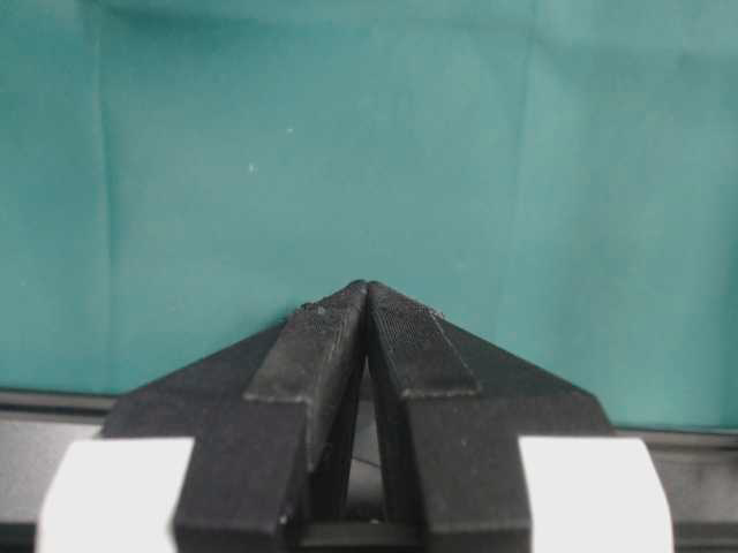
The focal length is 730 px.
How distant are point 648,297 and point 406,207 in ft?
0.582

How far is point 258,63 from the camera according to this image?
0.461 meters

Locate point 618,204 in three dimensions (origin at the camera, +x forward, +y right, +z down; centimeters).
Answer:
(48.5, 17.4, -4.5)

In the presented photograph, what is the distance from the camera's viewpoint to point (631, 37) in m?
0.463

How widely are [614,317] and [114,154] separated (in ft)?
1.147

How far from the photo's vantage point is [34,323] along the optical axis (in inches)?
19.43

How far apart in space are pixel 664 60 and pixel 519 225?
0.454ft

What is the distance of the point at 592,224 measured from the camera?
48.8cm

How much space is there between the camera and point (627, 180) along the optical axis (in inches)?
18.98

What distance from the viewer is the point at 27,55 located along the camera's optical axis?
1.497ft

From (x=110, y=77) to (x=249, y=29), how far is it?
0.305 feet

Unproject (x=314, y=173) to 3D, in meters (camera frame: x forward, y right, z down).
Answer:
(0.476, -0.027, -0.064)

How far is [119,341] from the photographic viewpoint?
49.8 cm

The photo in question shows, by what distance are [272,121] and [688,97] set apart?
26.9cm

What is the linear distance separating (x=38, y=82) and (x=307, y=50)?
0.170m

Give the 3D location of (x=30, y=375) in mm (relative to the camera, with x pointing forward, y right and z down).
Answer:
(502, -223, 71)

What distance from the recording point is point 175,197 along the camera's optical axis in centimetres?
47.7

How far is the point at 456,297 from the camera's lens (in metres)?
0.497
